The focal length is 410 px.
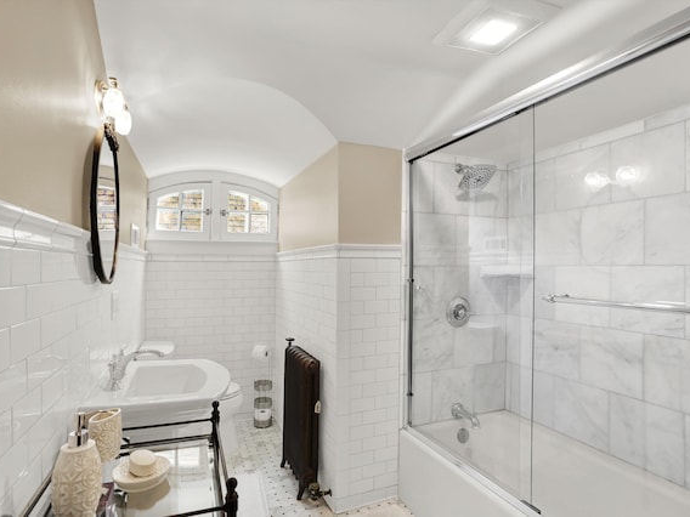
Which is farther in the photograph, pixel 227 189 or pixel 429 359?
pixel 227 189

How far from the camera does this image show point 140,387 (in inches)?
83.3

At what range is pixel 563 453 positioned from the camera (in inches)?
91.3

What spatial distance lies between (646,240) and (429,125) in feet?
4.28

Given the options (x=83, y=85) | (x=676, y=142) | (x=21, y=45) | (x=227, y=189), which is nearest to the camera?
(x=21, y=45)

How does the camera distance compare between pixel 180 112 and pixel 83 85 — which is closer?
pixel 83 85

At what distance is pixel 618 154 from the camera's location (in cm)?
223

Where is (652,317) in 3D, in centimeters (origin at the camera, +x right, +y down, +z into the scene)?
(157, 30, 212)

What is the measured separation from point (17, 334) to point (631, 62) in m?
2.06

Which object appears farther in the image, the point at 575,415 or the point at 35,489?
the point at 575,415

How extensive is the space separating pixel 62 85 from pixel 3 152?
48 centimetres

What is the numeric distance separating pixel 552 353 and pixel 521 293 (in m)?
0.45

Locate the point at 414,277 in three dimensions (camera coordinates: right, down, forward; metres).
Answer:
(0.44, 0.12, 2.58)

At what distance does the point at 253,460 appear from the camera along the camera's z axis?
2.96 m

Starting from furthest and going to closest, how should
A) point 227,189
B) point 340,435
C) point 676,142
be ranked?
1. point 227,189
2. point 340,435
3. point 676,142

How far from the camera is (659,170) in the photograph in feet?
6.75

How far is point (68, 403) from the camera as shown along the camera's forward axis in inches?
49.0

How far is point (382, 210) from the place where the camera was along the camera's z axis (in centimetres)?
255

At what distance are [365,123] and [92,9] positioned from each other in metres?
1.38

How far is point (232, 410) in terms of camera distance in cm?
208

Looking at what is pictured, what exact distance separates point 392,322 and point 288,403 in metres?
0.97

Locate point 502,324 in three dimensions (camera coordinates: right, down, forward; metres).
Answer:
(0.96, 0.40, 2.50)

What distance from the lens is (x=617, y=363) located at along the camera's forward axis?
226cm
